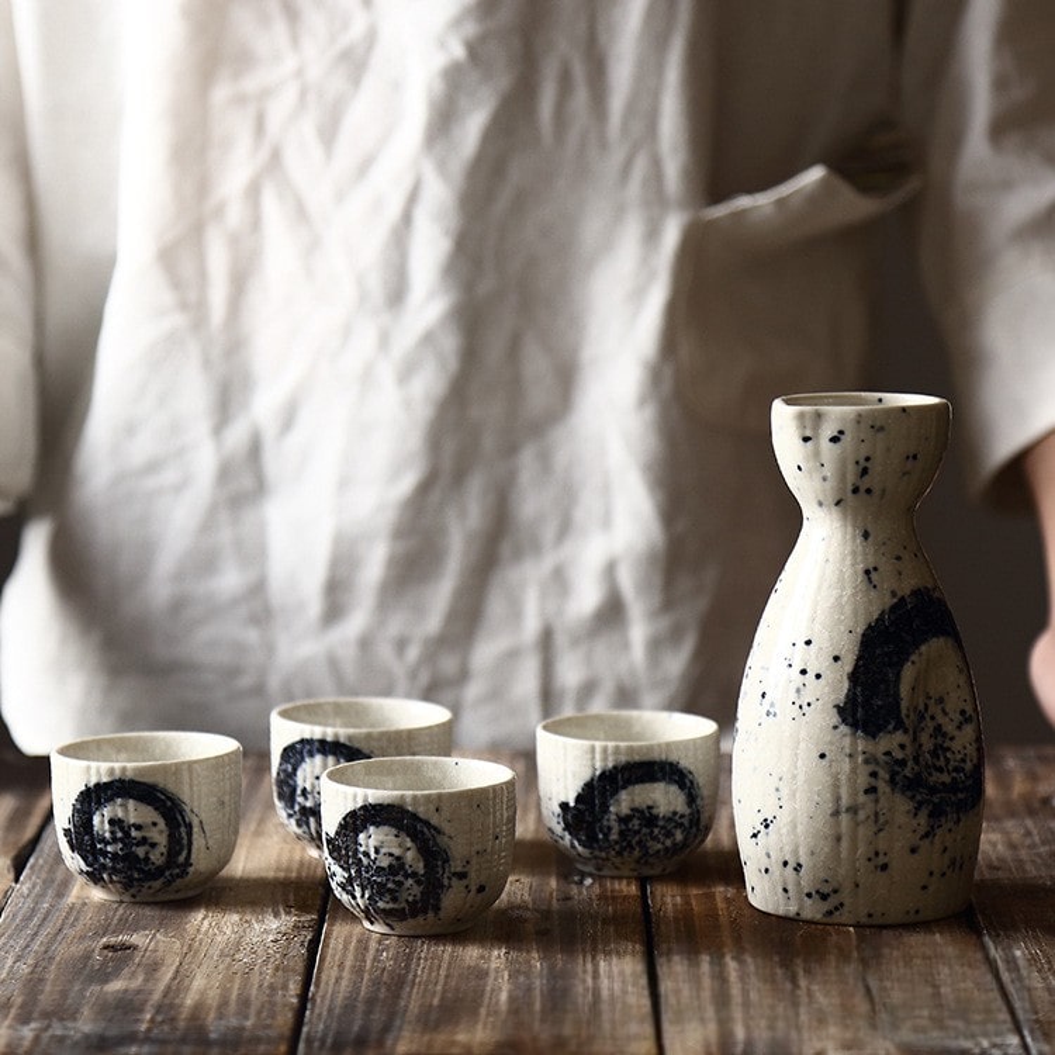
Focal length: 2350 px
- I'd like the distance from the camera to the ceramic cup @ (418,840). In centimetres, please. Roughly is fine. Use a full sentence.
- The ceramic cup @ (418,840) lies at roughly 63 cm from the camera.
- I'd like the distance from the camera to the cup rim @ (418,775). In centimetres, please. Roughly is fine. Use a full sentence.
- The cup rim @ (418,775) lies at roughly 67 cm from the camera.
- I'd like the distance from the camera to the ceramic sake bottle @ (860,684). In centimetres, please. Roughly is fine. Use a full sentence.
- The ceramic sake bottle @ (860,684) lies at roughly 63 cm from the camera.
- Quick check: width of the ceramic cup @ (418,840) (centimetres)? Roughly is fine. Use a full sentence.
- The width of the ceramic cup @ (418,840) is 5 cm.
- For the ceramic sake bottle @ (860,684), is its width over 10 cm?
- No.
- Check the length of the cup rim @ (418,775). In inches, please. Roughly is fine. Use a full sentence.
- Based on the photo, the length of the cup rim @ (418,775) is estimated at 2 in.
